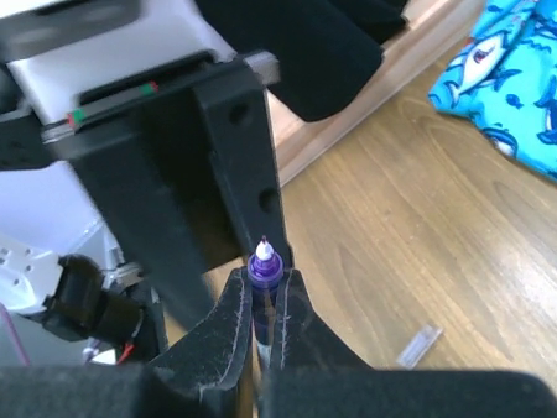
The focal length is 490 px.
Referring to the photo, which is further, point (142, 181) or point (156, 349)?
point (156, 349)

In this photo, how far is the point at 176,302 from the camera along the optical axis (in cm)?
17.4

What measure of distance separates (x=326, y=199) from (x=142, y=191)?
39.4 cm

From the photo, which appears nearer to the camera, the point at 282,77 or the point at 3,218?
the point at 282,77

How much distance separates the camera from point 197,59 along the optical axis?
0.517ft

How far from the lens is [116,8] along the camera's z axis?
0.13m

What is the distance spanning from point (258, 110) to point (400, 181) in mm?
350

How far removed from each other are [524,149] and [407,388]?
0.41 meters

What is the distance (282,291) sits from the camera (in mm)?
121

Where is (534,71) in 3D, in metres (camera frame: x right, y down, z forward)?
(0.215, -0.116, 0.401)

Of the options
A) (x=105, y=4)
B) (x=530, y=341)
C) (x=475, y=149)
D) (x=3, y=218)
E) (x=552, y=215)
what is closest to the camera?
(x=105, y=4)

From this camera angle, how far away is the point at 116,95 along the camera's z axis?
15.2cm

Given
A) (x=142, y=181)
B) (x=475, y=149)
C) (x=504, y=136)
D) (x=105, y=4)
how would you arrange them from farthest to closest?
(x=475, y=149)
(x=504, y=136)
(x=142, y=181)
(x=105, y=4)

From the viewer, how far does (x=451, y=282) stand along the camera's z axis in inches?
15.81

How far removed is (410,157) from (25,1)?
0.42m

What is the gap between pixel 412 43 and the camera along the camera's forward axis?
1.657 feet

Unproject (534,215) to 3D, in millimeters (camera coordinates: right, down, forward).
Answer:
(205, 6, 383)

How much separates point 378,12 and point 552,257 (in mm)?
269

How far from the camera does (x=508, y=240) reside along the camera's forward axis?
387 millimetres

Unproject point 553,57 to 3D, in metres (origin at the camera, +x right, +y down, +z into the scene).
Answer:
(0.224, -0.123, 0.388)

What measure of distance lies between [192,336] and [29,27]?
0.09m

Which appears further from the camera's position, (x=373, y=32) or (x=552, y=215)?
(x=373, y=32)

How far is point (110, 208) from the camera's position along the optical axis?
0.15 metres
